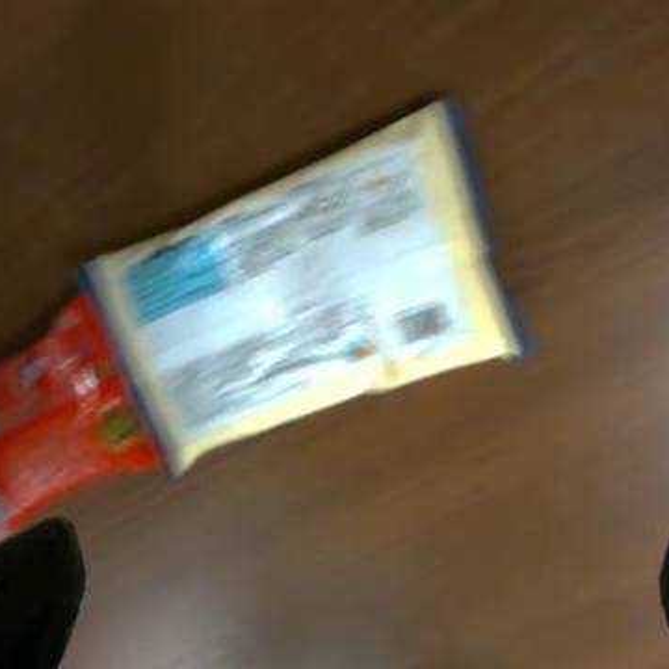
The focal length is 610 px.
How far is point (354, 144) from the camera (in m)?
0.33
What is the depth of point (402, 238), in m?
0.31
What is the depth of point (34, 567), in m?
0.08
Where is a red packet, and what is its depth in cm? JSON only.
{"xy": [38, 424], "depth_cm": 36.8}
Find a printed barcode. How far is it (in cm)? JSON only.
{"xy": [422, 324], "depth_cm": 31.4}
